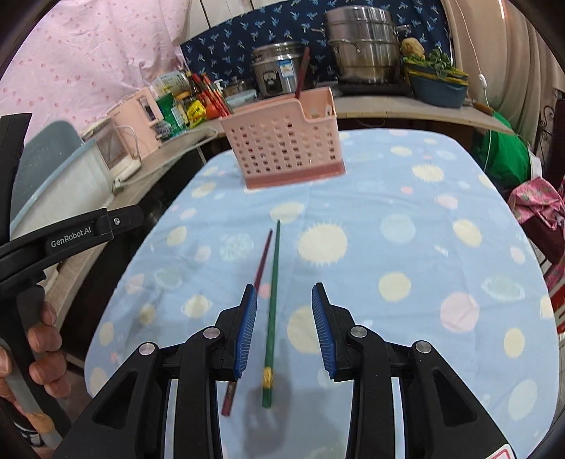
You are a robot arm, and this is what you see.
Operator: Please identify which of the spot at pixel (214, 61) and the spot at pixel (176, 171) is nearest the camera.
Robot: the spot at pixel (176, 171)
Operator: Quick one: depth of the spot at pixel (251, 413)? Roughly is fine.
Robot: 150 mm
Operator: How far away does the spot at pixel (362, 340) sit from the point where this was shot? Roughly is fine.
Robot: 71 mm
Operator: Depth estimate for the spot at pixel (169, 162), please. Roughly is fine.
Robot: 490 mm
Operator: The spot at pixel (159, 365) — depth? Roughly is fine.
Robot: 60 mm
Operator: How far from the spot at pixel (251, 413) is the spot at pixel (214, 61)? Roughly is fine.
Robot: 1427 mm
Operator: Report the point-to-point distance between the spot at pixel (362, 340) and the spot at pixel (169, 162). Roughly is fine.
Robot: 579 mm
